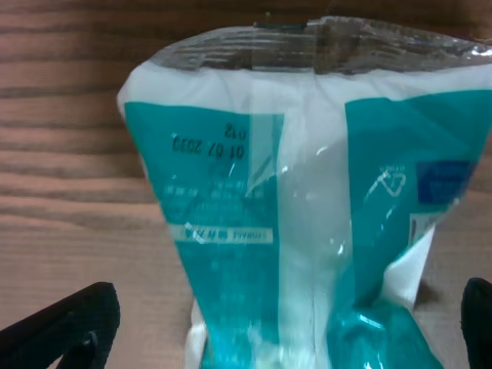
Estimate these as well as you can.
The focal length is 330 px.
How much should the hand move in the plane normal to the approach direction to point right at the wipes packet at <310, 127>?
Right by 11 mm, then up by 46 mm.
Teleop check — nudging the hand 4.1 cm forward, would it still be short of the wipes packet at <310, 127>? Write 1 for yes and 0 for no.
0
